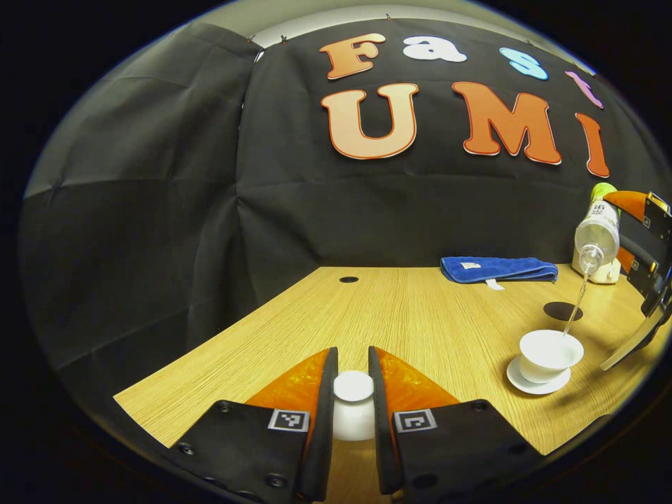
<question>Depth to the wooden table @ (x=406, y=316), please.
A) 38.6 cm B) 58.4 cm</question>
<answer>A) 38.6 cm</answer>
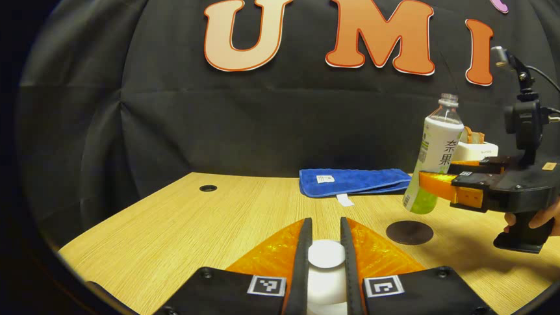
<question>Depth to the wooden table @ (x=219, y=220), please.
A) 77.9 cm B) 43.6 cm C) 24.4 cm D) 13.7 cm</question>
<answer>B) 43.6 cm</answer>
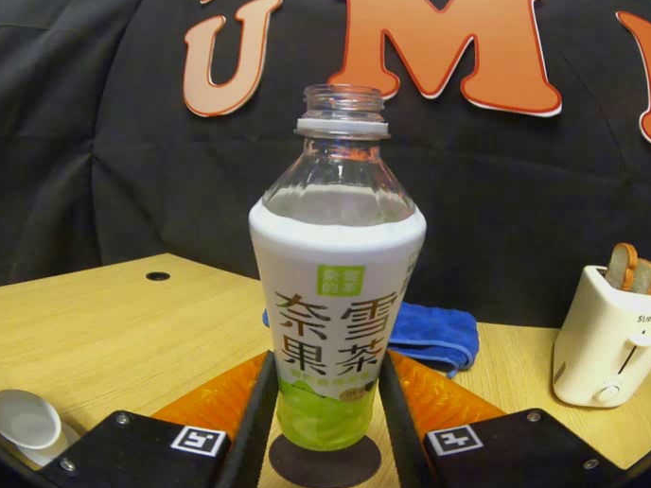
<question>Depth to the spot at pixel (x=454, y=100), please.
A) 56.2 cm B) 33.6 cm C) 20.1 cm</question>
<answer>B) 33.6 cm</answer>
